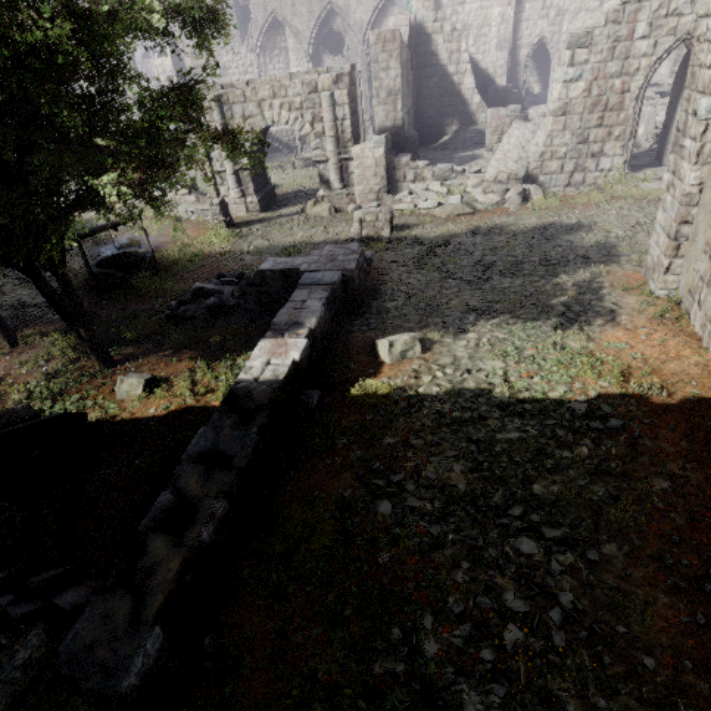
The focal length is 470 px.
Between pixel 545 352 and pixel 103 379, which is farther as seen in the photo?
pixel 103 379

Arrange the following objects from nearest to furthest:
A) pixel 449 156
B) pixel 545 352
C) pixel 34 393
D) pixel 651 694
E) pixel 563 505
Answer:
pixel 651 694 → pixel 563 505 → pixel 545 352 → pixel 34 393 → pixel 449 156

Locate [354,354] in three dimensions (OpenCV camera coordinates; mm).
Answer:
(-48, -20, 9402)

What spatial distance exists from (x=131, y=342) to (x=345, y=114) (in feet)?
41.6

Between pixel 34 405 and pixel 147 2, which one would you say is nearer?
pixel 147 2

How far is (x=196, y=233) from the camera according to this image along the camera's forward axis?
19061 millimetres

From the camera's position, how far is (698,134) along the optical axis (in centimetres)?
864

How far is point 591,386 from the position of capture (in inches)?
304

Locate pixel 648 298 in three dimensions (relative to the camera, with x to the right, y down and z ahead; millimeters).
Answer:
(6033, -1171, 10158)

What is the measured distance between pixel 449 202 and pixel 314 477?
14.2 meters

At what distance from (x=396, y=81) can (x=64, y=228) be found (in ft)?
62.1

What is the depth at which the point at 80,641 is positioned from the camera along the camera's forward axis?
3.95m

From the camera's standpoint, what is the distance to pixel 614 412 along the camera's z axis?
7.10m

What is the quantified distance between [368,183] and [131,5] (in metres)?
13.8

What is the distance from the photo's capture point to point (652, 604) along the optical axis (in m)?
4.63

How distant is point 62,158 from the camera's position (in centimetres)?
696

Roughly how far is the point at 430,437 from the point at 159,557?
4.03 meters

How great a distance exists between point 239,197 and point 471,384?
52.6 feet

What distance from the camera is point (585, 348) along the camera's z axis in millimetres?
8653

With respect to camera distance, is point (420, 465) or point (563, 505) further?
point (420, 465)

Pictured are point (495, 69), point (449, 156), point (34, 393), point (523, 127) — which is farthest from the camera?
point (495, 69)

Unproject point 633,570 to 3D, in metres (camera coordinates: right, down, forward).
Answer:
(2.86, 2.23, 4.95)

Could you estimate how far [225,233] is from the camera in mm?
17650
